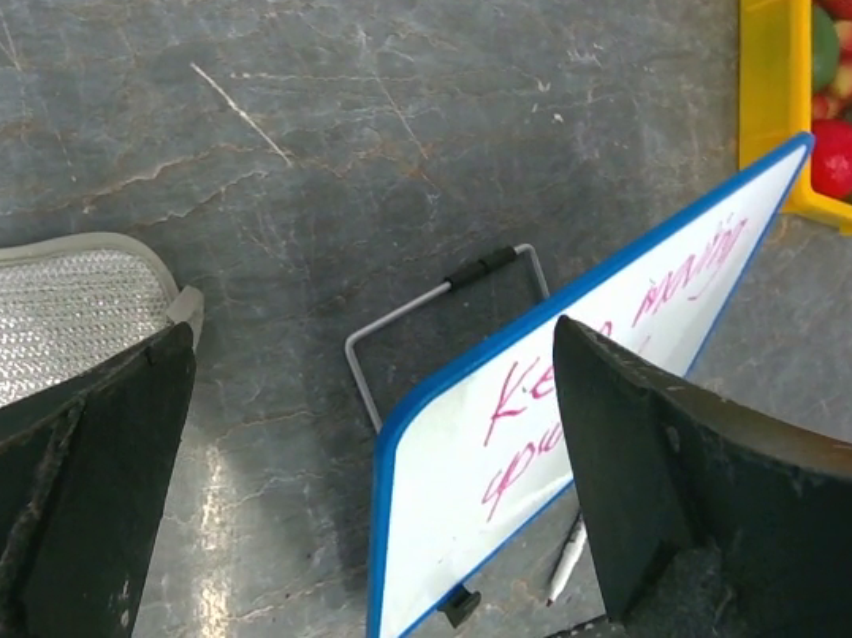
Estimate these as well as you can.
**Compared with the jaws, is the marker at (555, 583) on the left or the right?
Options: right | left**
right

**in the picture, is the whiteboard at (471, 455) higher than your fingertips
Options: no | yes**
no

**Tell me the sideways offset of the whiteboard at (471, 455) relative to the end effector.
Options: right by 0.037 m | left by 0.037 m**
right by 0.037 m

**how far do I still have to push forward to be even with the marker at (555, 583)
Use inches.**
0.7 in

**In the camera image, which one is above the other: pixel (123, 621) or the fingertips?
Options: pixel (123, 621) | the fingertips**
the fingertips

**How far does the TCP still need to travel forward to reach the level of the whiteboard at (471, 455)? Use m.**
0.015 m

